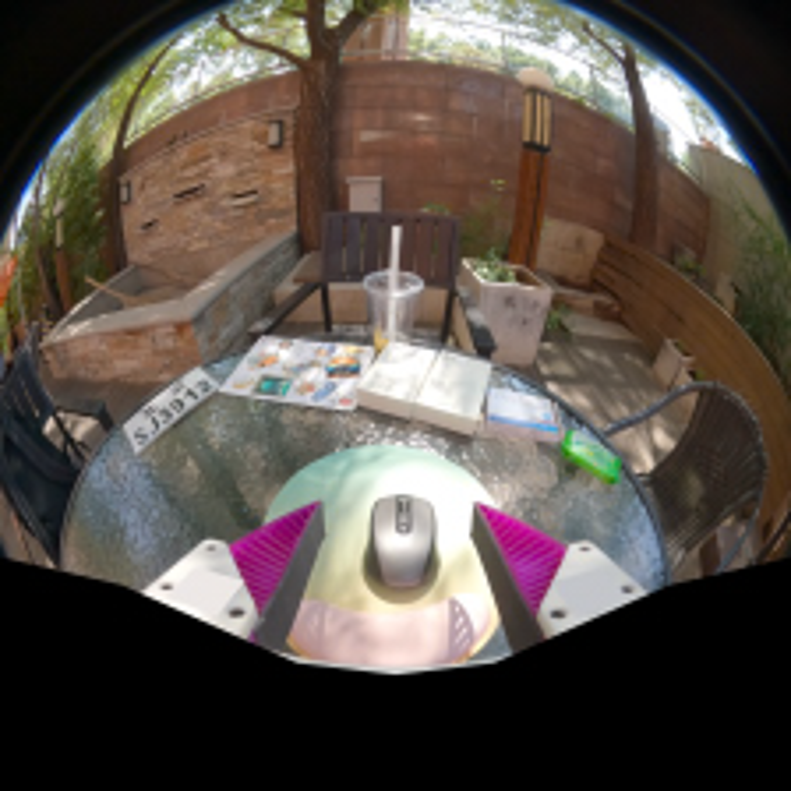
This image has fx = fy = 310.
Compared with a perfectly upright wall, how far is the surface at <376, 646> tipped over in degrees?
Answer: 87
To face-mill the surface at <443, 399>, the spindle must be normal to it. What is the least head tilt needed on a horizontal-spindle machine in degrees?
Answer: 89
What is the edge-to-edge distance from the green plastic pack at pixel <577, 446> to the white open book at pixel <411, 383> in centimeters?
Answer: 11.0
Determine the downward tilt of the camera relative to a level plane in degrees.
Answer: 42
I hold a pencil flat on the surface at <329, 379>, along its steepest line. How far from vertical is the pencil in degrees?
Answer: 89
